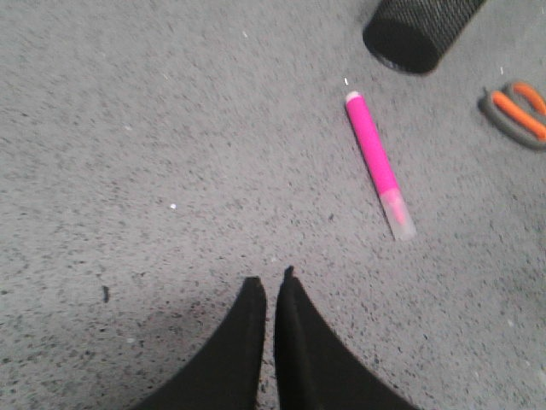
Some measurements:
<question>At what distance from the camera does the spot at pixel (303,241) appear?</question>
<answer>About 27.5 cm.</answer>
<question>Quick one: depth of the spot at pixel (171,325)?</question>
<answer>About 22.9 cm.</answer>
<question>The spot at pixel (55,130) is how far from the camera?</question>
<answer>About 27.4 cm.</answer>
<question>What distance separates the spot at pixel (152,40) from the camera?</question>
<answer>About 33.8 cm.</answer>
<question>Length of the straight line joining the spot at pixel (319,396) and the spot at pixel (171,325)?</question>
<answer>About 18.2 cm.</answer>
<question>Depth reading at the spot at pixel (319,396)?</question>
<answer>About 6.3 cm.</answer>
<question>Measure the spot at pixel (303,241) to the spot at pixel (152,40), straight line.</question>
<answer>About 20.2 cm.</answer>
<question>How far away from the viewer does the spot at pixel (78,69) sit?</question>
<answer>About 30.4 cm.</answer>
